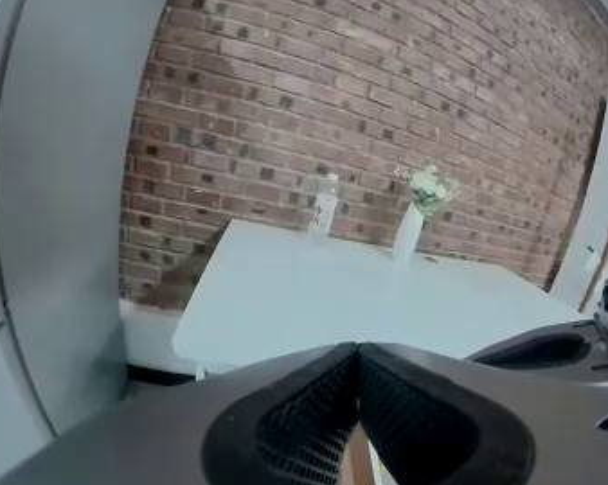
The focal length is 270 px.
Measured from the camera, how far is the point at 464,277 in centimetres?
86.5

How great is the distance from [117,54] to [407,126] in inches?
34.15

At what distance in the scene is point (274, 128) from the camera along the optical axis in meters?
0.795

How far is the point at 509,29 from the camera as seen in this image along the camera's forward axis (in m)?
0.727

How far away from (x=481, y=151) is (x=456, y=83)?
301 mm

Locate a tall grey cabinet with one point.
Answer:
[8,114]

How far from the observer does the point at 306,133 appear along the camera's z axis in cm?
81.4

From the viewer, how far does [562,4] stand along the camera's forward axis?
2.208 feet

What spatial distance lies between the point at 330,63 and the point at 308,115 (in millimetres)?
183

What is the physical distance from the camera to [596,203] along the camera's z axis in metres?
0.967

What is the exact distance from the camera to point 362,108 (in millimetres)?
804

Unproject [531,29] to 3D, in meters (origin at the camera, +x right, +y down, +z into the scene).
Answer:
(0.991, -0.952, 0.728)

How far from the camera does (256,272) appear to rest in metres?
0.592

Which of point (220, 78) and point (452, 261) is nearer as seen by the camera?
point (220, 78)

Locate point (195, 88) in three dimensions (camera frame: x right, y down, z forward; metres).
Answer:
(-0.337, -0.444, 0.721)

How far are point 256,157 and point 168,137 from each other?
276mm

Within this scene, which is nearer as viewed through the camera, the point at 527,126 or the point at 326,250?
the point at 326,250

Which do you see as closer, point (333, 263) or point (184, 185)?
point (333, 263)
